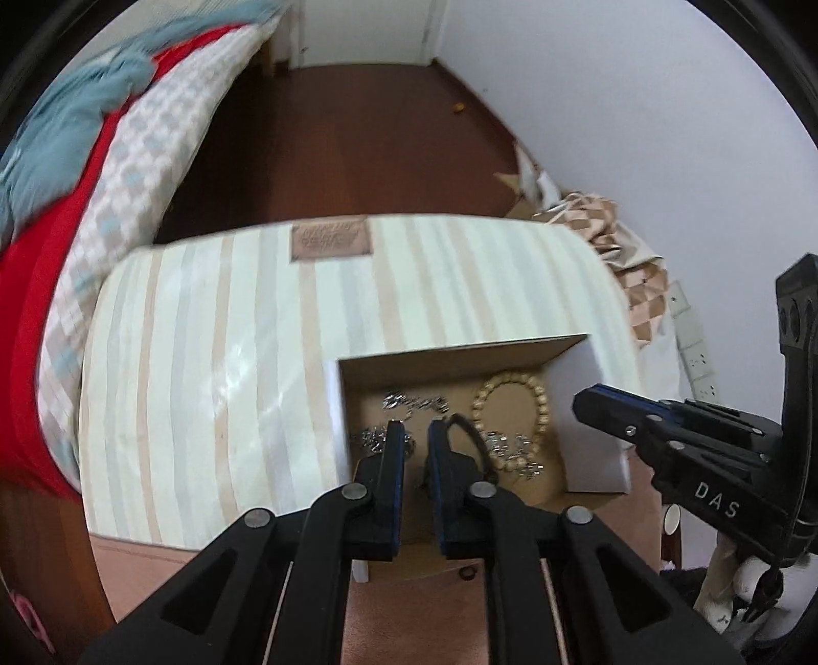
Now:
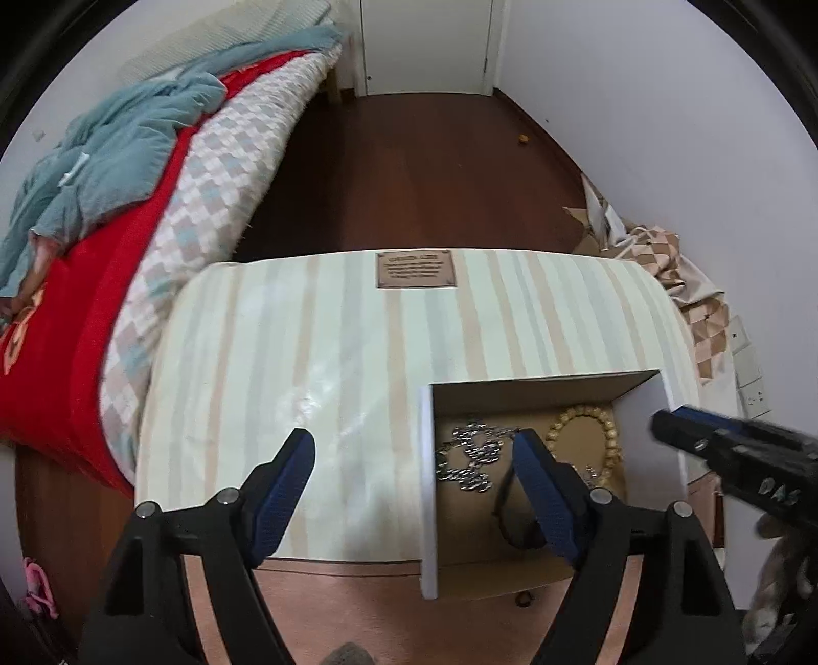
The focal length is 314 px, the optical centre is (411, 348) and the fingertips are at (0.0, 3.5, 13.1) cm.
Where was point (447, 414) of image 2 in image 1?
[366, 387]
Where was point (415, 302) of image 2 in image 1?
[329, 273]
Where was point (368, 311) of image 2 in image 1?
[282, 287]
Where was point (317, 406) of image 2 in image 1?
[236, 389]
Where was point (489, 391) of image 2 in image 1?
[405, 362]
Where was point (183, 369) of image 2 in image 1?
[110, 365]
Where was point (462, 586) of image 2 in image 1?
[394, 568]
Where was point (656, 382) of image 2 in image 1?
[585, 348]
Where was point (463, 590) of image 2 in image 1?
[395, 571]
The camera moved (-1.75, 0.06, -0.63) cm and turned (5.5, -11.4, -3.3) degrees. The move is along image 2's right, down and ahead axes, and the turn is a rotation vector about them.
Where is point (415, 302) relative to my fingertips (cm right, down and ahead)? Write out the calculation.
In image 1: (329, 273)
Lens distortion: too large to triangulate
Estimated depth: about 28.0 cm
Right of the camera = (x - centre x) * depth / focal length = (415 - 411) * 28.0 / 314 = 0.4 cm
Down from the camera = (y - centre y) * depth / focal length = (302 - 348) * 28.0 / 314 = -4.1 cm
From the fingertips = (right, down, depth) - fingertips = (0.4, -4.1, 28.0) - (0.0, 3.5, 13.1) = (0.4, -7.6, 14.9) cm
Between the fingers? no
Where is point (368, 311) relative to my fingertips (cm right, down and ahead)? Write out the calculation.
In image 1: (282, 287)
Lens distortion: too large to triangulate
Estimated depth: about 27.5 cm
Right of the camera = (x - centre x) * depth / focal length = (368 - 411) * 27.5 / 314 = -3.8 cm
Down from the camera = (y - centre y) * depth / focal length = (311 - 348) * 27.5 / 314 = -3.2 cm
From the fingertips = (right, down, depth) - fingertips = (-3.8, -3.2, 27.5) - (0.0, 3.5, 13.1) = (-3.8, -6.7, 14.4) cm
Between the fingers? no
